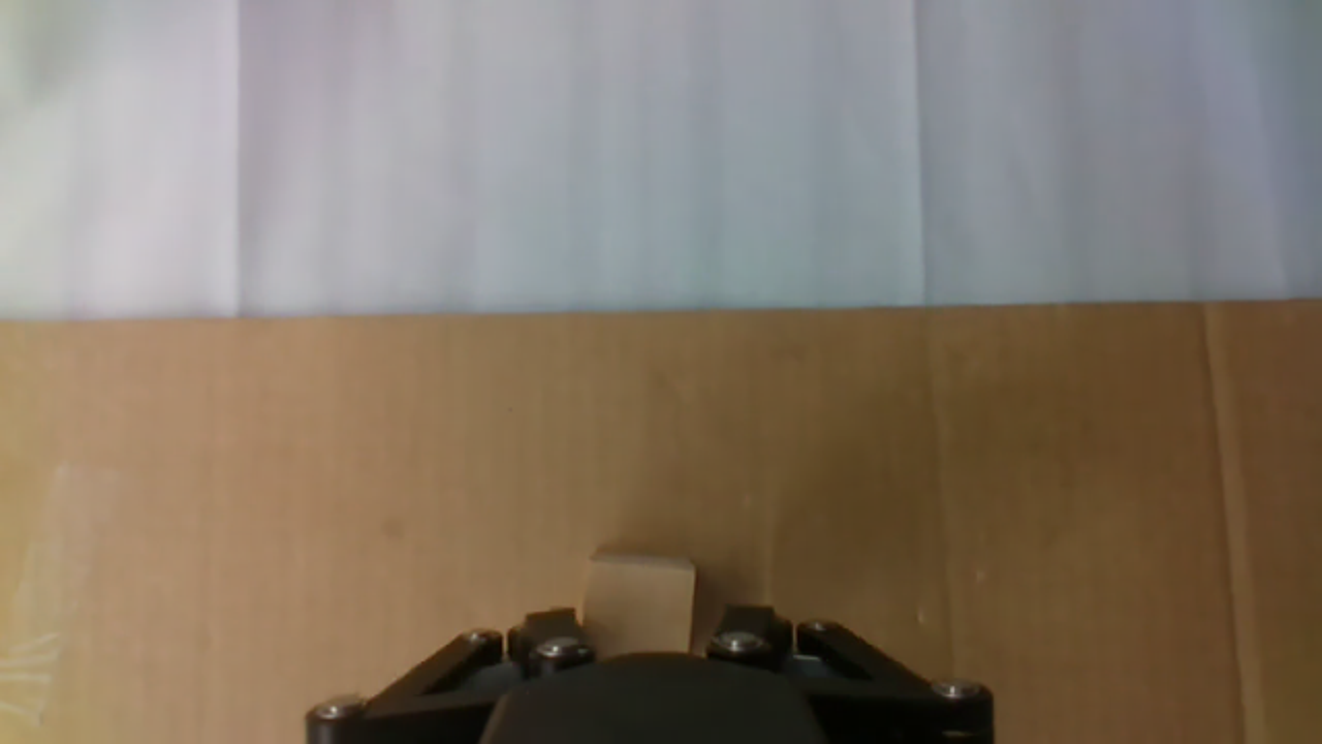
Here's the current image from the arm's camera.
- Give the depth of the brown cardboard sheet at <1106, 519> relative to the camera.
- 28.3 cm
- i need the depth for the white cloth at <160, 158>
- 29.6 cm
